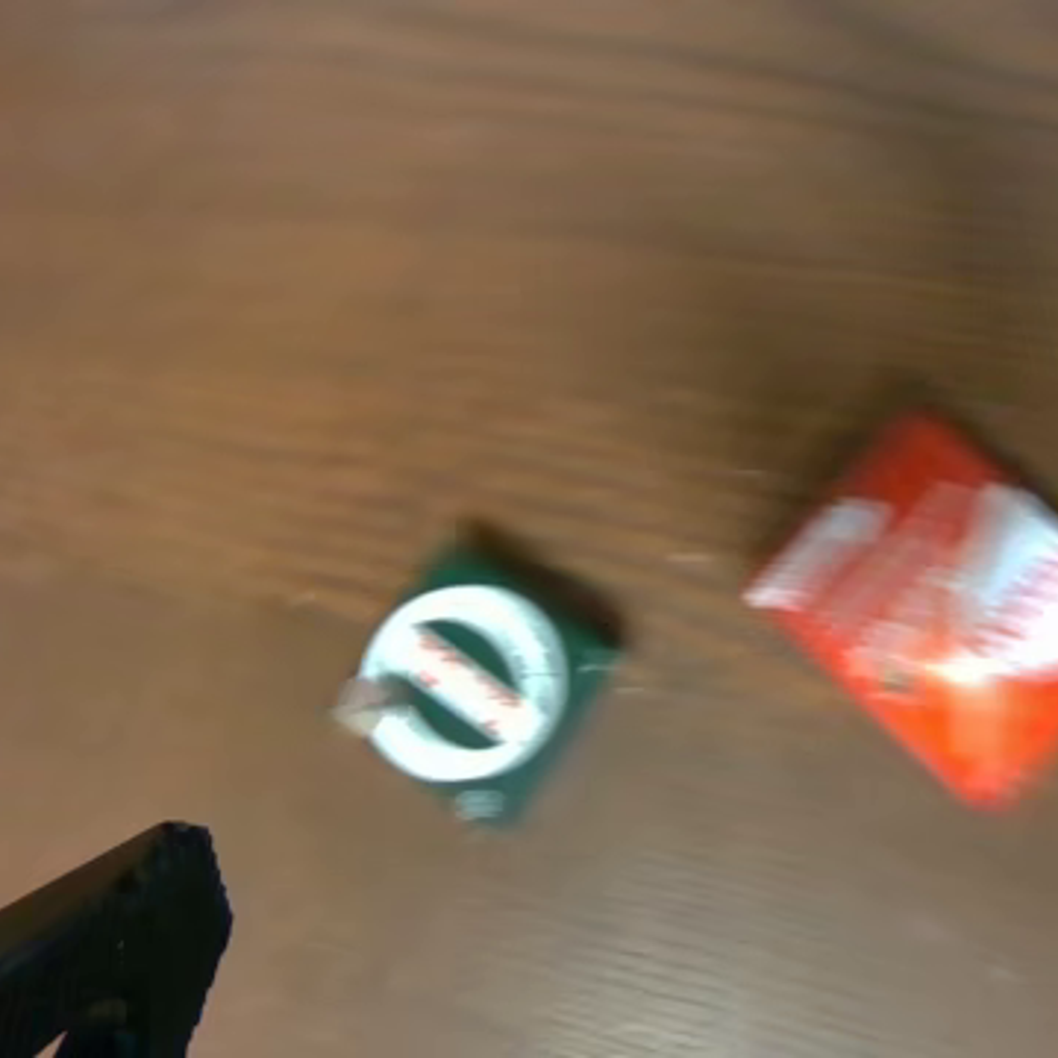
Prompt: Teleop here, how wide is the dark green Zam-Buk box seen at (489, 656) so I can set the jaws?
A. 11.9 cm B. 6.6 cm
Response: B

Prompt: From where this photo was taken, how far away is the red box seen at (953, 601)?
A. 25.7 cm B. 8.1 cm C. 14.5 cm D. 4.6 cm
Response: A

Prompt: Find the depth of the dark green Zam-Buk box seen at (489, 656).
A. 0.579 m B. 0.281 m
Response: B

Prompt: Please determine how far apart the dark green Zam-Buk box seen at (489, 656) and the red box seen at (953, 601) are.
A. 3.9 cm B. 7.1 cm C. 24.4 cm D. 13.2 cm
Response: D

